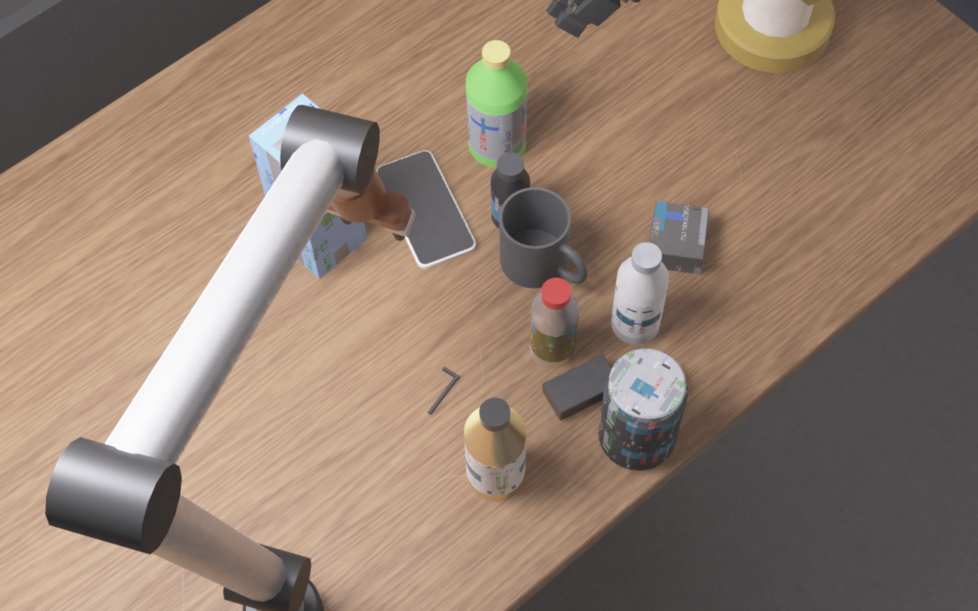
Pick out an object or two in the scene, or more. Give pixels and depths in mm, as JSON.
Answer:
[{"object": "phone", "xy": [432, 209], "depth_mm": 1668}, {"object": "bottle", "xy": [495, 450], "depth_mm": 1406}]

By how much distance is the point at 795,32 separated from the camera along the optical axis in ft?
5.722

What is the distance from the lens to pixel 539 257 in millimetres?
1568

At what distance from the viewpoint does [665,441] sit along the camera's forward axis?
146.4cm

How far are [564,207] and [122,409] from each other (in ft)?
1.713

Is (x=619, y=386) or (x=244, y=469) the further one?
(x=244, y=469)

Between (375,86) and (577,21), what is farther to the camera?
(375,86)

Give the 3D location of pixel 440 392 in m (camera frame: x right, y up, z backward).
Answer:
(-0.052, -0.094, -1.570)

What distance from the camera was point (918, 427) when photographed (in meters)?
2.520

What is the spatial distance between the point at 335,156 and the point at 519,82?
50.2cm

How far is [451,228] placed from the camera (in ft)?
5.434

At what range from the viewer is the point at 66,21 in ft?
5.267

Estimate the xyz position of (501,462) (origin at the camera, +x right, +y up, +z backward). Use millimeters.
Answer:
(12, -153, -1418)

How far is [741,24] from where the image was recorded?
1.754 meters

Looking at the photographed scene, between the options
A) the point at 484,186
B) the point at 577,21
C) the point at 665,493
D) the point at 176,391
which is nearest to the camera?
the point at 176,391

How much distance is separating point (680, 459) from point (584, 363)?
142mm

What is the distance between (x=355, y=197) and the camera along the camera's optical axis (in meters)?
1.235

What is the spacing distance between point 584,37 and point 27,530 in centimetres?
86.5
